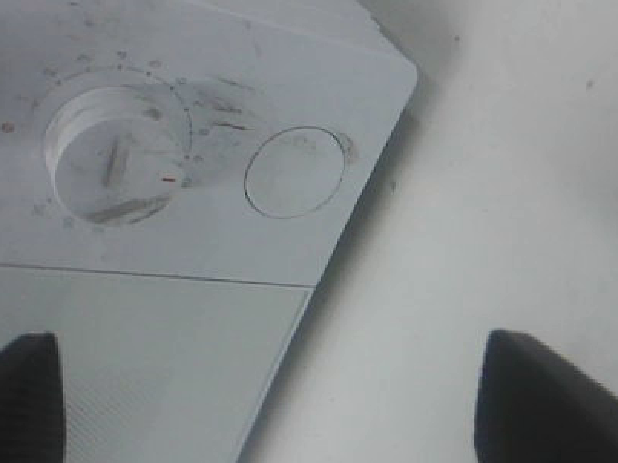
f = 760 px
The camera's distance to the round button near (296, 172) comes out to 24.9 centimetres.
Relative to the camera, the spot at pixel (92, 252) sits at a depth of 23.8 centimetres.
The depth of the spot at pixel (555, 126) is 22.1 centimetres.
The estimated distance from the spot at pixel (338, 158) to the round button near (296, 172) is 1.5 centimetres.
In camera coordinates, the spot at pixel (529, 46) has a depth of 23.3 centimetres.
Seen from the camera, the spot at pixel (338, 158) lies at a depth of 25.3 centimetres.
